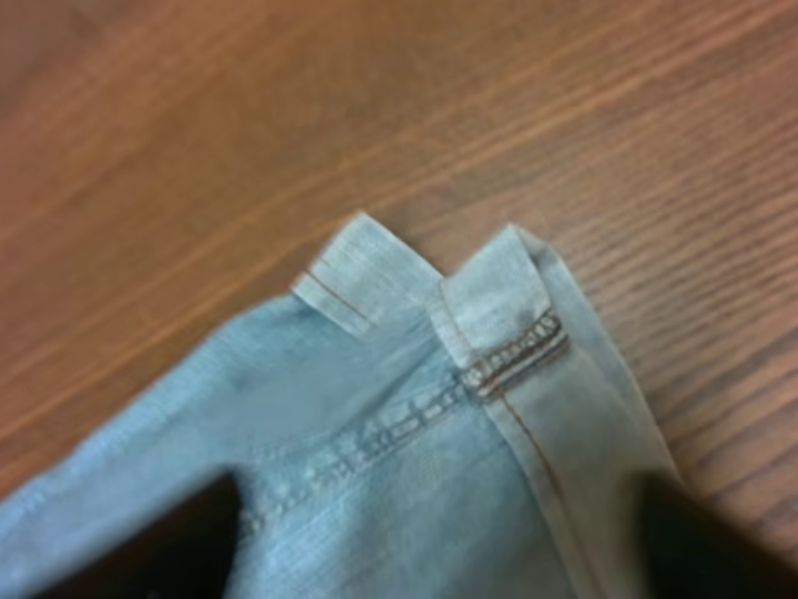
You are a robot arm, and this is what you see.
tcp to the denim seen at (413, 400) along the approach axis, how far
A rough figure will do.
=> About 0.07 metres.
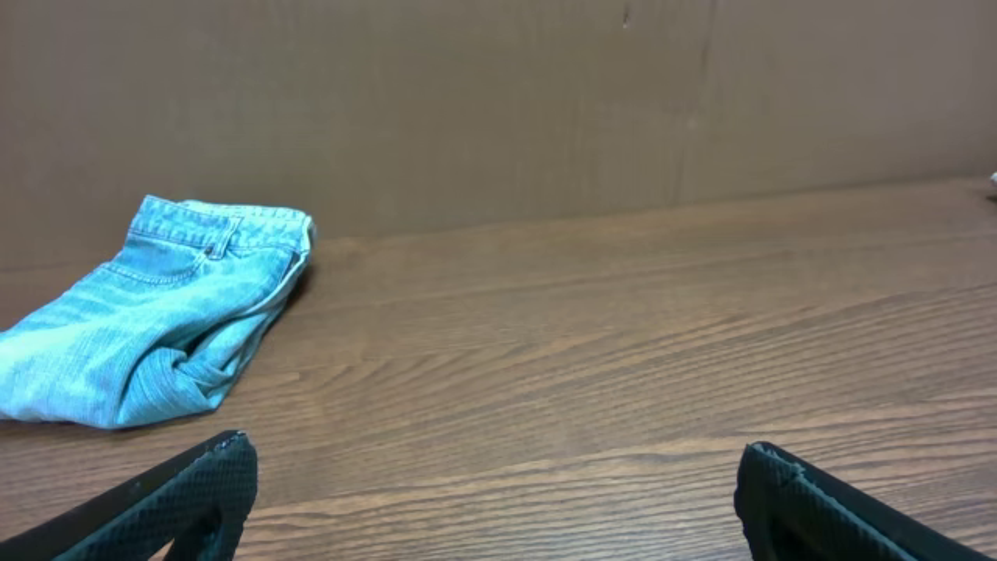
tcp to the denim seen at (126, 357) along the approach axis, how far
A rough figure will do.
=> About 0.20 metres.
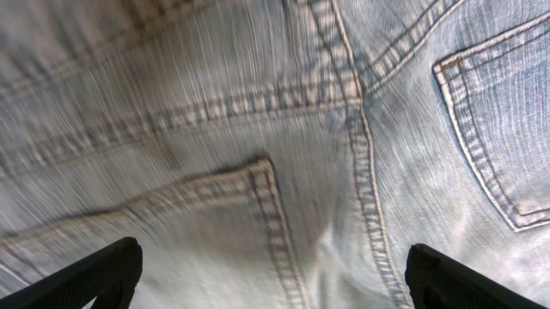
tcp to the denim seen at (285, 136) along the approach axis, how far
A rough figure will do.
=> About 0.05 metres.
